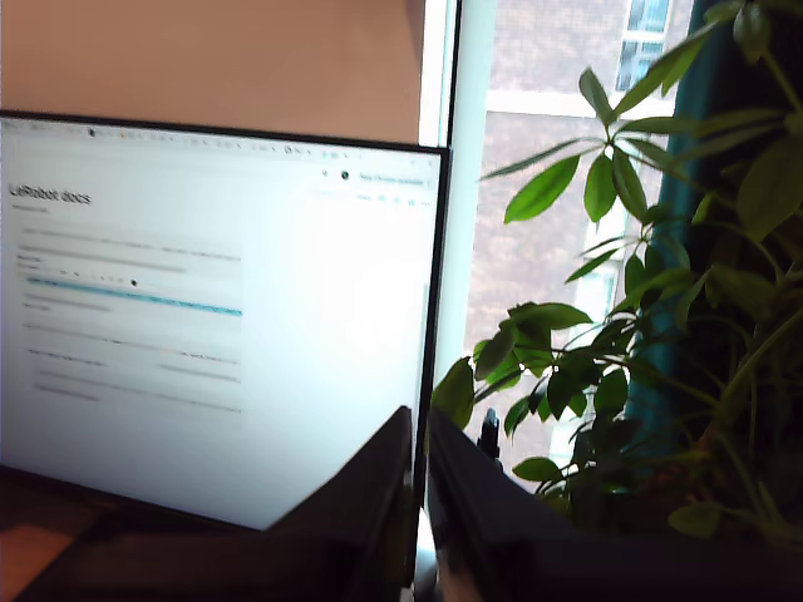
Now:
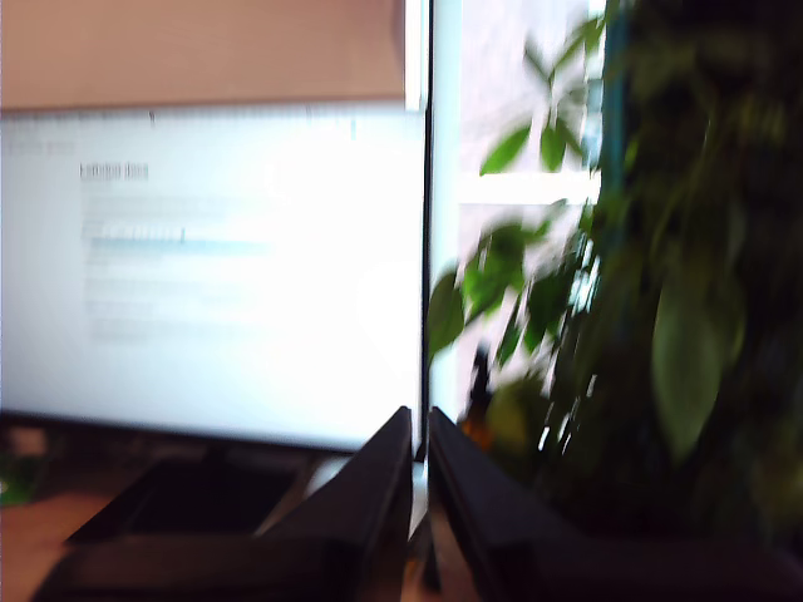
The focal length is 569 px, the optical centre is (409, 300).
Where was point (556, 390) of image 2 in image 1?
[582, 508]
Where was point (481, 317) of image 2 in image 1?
[493, 395]
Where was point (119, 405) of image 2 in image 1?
[71, 465]
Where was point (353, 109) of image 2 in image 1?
[348, 150]
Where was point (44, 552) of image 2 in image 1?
out of view
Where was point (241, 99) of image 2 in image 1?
[205, 121]
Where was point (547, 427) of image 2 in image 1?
hidden
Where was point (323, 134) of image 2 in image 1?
[309, 179]
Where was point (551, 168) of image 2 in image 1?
[595, 212]
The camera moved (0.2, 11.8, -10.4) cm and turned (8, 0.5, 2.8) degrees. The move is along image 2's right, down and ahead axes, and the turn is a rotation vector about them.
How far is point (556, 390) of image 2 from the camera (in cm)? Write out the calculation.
Same point in image 1: (582, 508)
Lens distortion: small
Without the rotation = (582, 508) rotated by (-8, -0.5, -2.8) degrees = (600, 593)
Parallax in y = 593 − 390 = 203 px
Pixels from centre = 593 − 300 = 293 px
Depth = (focal length × move down − pixels from centre × move ahead) ÷ parallax = (569 × 11.8 − 293 × (-10.4)) ÷ 203 = (6714.2 − (-3047.2)) ÷ 203 = 9761.4 ÷ 203 = 48.1 cm
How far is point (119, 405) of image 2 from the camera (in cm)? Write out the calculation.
Same point in image 1: (71, 465)
Lens distortion: small
Without the rotation = (71, 465) rotated by (-8, -0.5, -2.8) degrees = (56, 574)
Parallax in y = 574 − 405 = 169 px
Pixels from centre = 574 − 300 = 274 px
Depth = (focal length × move down − pixels from centre × move ahead) ÷ parallax = (569 × 11.8 − 274 × (-10.4)) ÷ 169 = (6714.2 − (-2849.6)) ÷ 169 = 9563.8 ÷ 169 = 56.6 cm
